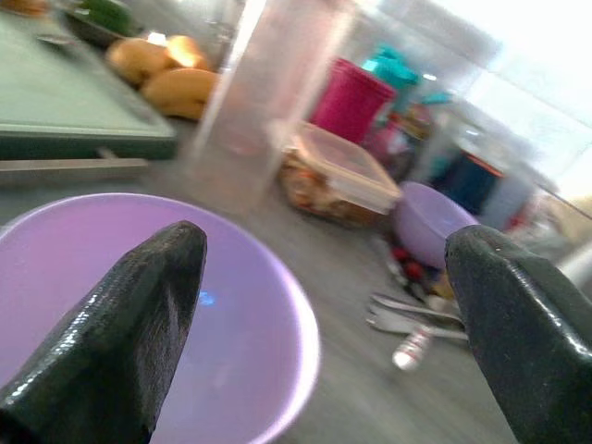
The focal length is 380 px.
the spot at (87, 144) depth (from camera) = 29.5 centimetres.
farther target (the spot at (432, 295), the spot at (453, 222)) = The spot at (453, 222).
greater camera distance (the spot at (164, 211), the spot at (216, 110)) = The spot at (216, 110).
